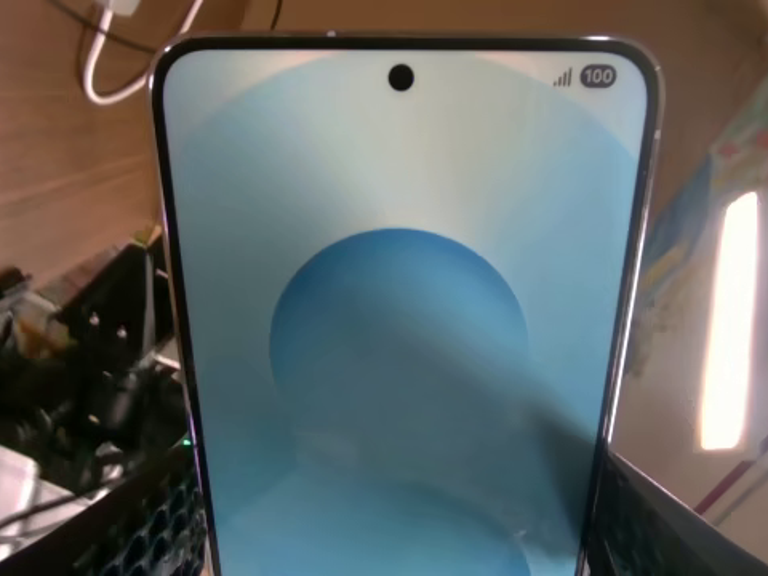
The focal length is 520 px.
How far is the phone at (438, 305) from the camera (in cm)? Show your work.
Actual size ≈ 7.1 cm
Endpoints: (175, 305), (629, 305)
Apparent size = 629 − 175 = 454 px
Depth = focal length × actual size ÷ apparent size = 520 × 7.1 ÷ 454 = 8.1 cm
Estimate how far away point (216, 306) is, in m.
0.081
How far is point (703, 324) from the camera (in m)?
2.831
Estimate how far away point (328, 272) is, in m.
0.079
